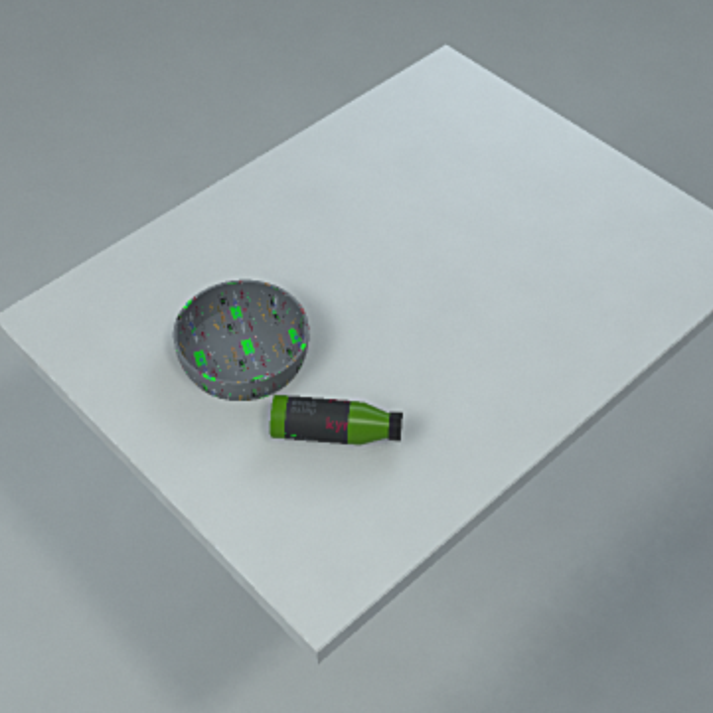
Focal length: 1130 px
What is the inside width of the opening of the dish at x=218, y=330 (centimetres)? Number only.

14

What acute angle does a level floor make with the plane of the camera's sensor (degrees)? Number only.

39

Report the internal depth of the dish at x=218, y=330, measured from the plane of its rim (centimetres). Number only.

4

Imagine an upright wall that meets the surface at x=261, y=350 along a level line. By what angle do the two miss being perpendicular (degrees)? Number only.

0

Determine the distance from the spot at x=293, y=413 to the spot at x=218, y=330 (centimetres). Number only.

17

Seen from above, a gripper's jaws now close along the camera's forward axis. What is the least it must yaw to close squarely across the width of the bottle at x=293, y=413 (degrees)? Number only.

5

